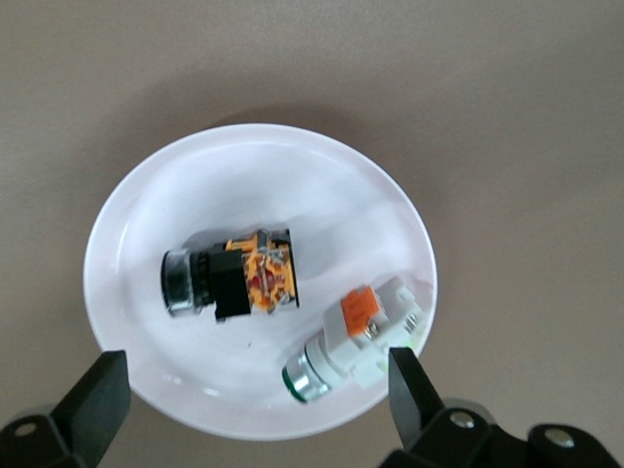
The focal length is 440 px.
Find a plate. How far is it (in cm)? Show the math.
Position in the image: (224, 182)
Edges: (84, 282), (436, 282)
Apparent size = 436 - 84 = 352 px
Physical size ≈ 18.4 cm
Depth = focal length * physical size / apparent size = 440 * 18.4 / 352 = 23.0 cm
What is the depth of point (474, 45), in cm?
21.4
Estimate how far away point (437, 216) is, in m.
0.240
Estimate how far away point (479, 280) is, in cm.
25.0
